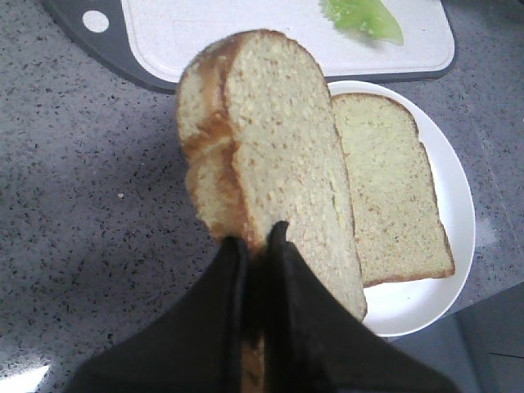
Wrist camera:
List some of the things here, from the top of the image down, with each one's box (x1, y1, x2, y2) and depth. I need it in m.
white cutting board: [122, 0, 454, 82], 0.272 m
bread slice: [177, 30, 366, 320], 0.125 m
white plate: [328, 81, 475, 337], 0.282 m
bread slice: [333, 93, 454, 287], 0.287 m

